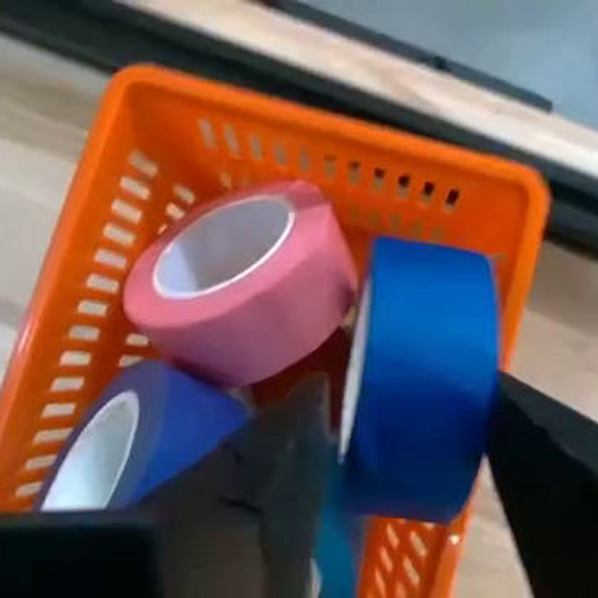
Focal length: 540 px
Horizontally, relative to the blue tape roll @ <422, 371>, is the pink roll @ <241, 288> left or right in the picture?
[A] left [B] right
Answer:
A
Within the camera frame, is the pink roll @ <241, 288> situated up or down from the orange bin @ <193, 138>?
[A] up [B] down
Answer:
B
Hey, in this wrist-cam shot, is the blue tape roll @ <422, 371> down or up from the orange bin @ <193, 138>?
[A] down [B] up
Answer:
A
